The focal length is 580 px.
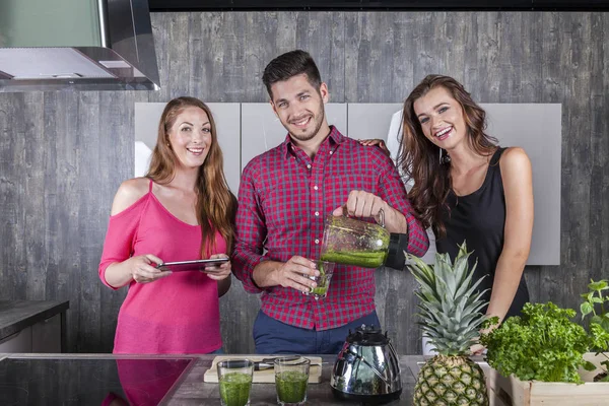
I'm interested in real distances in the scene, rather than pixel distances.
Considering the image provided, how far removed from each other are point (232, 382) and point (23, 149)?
3.13 meters

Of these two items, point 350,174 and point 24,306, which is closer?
point 350,174

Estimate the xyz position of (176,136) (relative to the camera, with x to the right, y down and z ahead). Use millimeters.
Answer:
(-485, -251, 2199)

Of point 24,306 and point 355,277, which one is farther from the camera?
point 24,306

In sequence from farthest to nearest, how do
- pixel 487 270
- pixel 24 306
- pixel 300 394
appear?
1. pixel 24 306
2. pixel 487 270
3. pixel 300 394

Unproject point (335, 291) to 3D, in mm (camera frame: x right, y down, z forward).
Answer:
(108, 310, 2033)

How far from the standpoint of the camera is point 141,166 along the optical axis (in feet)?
11.6

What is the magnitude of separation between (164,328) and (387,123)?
2015mm

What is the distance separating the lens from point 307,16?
370 cm

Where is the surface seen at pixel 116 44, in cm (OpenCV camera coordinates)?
(-45, -38, 138)

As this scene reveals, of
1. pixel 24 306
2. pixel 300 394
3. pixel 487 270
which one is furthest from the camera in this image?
pixel 24 306

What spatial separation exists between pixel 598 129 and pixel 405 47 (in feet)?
4.44

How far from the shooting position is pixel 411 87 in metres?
3.71

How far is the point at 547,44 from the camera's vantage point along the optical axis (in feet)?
12.2

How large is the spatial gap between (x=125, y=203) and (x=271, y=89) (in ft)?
2.23

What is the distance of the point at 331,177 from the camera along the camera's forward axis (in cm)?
209

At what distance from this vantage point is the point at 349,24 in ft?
12.2

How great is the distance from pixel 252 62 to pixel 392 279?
5.40 feet

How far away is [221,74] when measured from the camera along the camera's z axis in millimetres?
3727

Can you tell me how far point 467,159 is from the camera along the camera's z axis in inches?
84.6

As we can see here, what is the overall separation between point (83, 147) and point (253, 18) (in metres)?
1.38

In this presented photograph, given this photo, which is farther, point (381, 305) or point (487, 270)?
point (381, 305)

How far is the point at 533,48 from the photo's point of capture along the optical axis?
12.2ft
